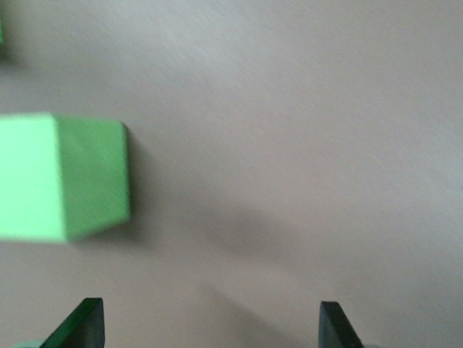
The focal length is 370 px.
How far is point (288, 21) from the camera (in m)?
0.20
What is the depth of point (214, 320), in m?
0.23
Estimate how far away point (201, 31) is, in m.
0.21
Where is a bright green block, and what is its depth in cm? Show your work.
Pixel: (44, 176)
Endpoints: (40, 113), (47, 240)
Span in pixels = √((47 - 40)² + (240 - 113)²) = 127 px
Real span ≈ 6.1 cm
Depth = focal length · real span / span in pixels = 370 · 6.1 / 127 = 17.8 cm
